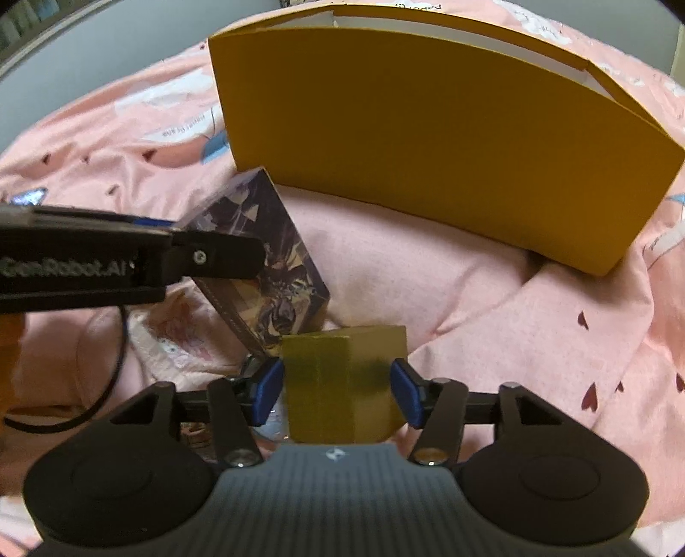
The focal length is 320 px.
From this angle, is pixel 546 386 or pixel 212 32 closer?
pixel 546 386

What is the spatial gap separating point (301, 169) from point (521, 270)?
16.4 centimetres

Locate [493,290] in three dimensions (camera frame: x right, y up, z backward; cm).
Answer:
(9.4, -0.2, -17.8)

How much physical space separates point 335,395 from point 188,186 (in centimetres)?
20.5

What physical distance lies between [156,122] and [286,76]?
0.200 metres

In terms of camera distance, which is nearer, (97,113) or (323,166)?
(323,166)

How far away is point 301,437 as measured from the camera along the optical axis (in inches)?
4.83

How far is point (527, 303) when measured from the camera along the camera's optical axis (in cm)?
16.1

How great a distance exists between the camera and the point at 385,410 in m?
0.129

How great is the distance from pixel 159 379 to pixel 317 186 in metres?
0.162

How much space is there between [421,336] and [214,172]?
19.4 centimetres

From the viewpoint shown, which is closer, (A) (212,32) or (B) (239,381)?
(B) (239,381)

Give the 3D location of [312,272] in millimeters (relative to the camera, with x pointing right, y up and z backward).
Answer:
(-14, 8, -180)

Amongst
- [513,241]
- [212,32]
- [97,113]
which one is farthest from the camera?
[212,32]

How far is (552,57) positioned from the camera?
20.9 centimetres

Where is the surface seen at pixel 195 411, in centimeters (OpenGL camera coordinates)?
(-4.2, -3.7, -8.3)

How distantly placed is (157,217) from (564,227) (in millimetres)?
277

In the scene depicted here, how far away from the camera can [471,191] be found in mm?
173

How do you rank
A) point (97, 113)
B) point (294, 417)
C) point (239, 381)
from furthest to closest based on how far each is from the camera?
point (97, 113) > point (294, 417) > point (239, 381)

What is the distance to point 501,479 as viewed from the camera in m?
0.046

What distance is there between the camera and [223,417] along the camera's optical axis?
70mm

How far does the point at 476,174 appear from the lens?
0.162 metres

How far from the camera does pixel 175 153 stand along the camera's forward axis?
253 millimetres
